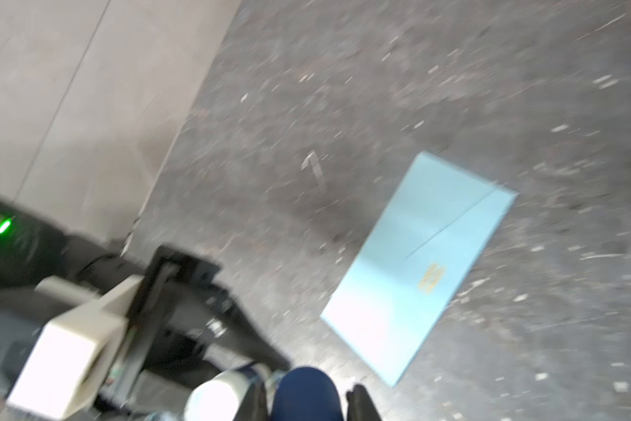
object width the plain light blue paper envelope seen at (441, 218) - 11 cm
